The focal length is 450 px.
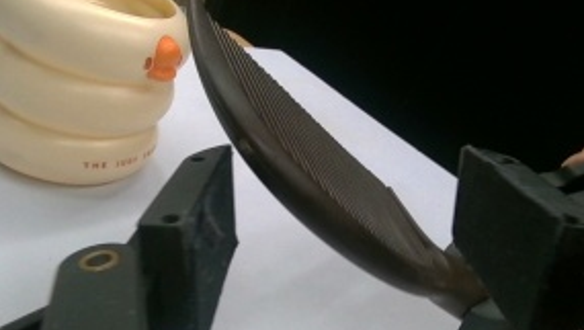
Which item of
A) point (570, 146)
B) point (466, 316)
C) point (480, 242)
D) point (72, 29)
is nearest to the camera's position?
point (480, 242)

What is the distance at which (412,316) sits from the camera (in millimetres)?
283

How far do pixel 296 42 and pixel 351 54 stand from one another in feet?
0.681

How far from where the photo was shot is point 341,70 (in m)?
1.372

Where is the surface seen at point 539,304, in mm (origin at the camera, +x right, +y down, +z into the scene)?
(44, 25, 78)

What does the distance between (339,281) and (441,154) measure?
102.8 cm

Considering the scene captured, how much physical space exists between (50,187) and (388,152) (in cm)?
35.3

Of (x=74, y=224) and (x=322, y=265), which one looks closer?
(x=74, y=224)

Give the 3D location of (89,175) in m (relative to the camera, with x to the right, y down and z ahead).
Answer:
(-0.108, 0.006, 0.238)

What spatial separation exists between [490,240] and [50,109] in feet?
0.660

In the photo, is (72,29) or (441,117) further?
(441,117)

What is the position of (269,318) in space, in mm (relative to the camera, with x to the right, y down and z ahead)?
(-12, 80, 230)

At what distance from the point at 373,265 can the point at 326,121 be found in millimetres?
387

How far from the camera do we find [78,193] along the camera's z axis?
24.4 cm

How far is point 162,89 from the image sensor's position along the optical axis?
242 millimetres

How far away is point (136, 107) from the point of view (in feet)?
0.761

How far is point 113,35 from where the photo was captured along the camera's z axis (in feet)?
0.660

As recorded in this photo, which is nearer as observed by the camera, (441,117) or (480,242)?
(480,242)

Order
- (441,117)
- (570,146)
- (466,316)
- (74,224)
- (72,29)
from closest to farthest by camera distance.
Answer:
1. (466,316)
2. (72,29)
3. (74,224)
4. (570,146)
5. (441,117)

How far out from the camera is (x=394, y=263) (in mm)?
116

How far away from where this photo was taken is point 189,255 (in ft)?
0.240

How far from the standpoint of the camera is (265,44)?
1.522 m

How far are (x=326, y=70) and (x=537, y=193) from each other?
1.355 m
